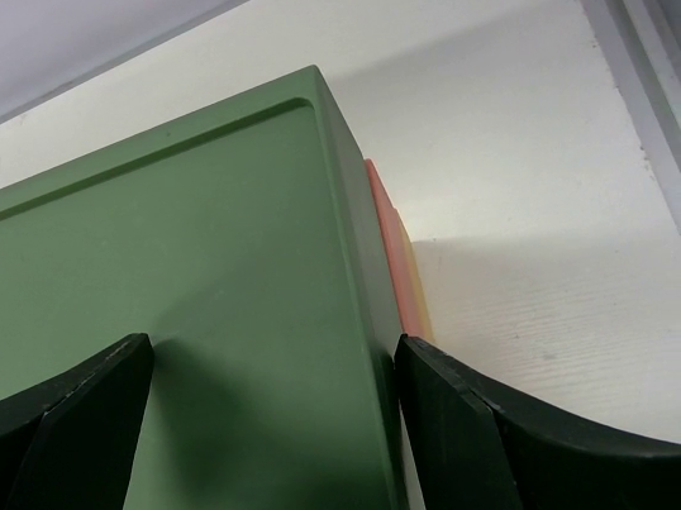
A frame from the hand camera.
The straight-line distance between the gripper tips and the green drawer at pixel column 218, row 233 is thirty-seven millimetres.
